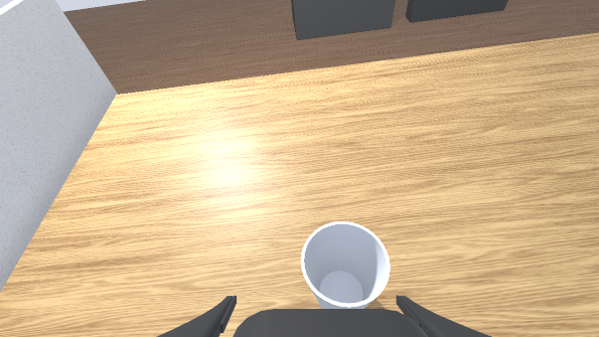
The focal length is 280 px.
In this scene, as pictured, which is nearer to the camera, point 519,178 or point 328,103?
point 519,178

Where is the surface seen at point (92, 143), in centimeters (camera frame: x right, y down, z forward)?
(-41.7, -5.0, 54.8)

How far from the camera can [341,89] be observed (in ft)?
1.96

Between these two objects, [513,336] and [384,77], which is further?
[384,77]

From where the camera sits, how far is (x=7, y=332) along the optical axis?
0.33 meters

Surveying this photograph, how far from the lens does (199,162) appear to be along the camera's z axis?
0.49 metres

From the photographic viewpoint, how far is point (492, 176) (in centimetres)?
42.5

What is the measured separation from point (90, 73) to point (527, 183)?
82.2 cm

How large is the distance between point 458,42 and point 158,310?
2.84m

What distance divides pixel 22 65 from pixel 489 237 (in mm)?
732

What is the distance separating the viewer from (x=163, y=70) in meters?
2.52

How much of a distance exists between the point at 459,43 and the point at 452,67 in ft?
7.22

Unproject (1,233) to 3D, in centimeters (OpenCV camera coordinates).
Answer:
(-41.4, 9.1, 37.5)

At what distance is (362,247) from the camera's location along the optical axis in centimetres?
29.5

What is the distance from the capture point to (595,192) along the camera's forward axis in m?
0.40

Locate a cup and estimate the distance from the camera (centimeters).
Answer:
(344, 266), 33.7 centimeters

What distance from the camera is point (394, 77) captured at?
609mm

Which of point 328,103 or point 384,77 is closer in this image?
point 328,103
